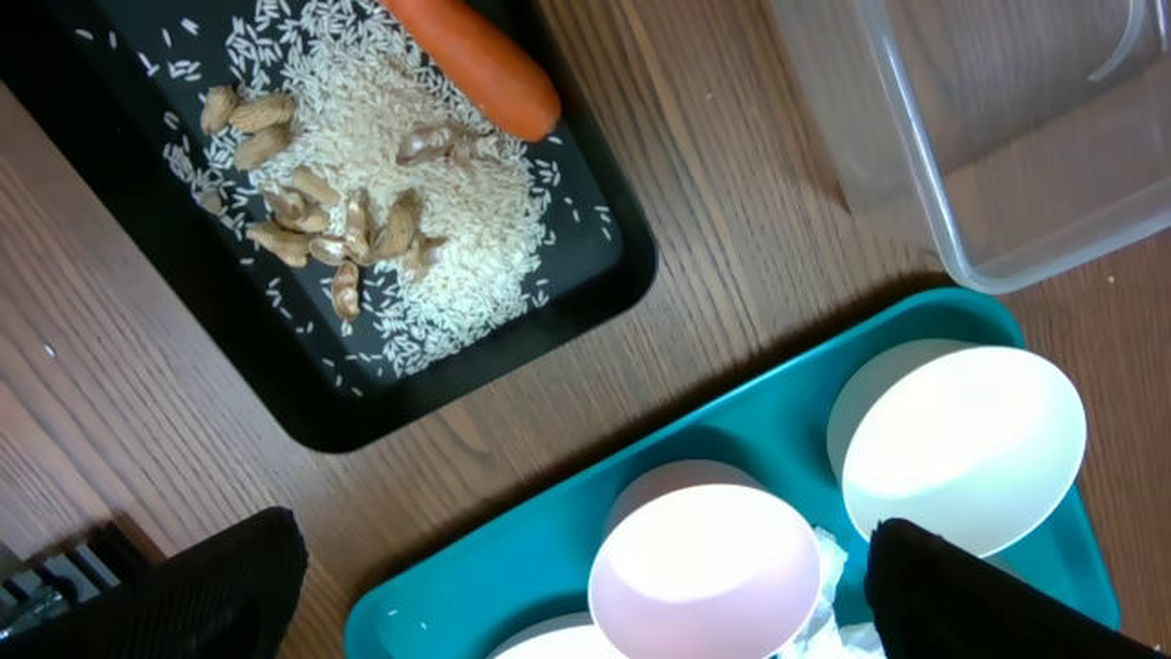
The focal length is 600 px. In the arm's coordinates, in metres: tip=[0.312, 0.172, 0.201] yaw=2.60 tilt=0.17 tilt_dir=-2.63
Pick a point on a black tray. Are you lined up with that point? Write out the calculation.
Black tray: pixel (604, 257)
Where the gripper would land: (551, 270)
Offset right in the image ≈ 0.026 m
Offset up in the image ≈ 0.007 m
Image right, in the arm's axes = (cos(yaw), sin(yaw)) = (cos(2.60), sin(2.60)) = (-0.857, 0.516)
Image up, in the arm's axes = (-sin(yaw), cos(yaw)) = (-0.516, -0.857)
Move = offset right × image right + offset up × image up = 0.026 × (-0.857, 0.516) + 0.007 × (-0.516, -0.857) = (-0.026, 0.007) m
New position = tip + move = (0.312, 0.172) + (-0.026, 0.007) = (0.286, 0.179) m
Length of the move = √((-0.026)² + 0.007²) = 0.027 m
Lined up (within 0.02 m)? 0.027 ≥ 0.02, so no
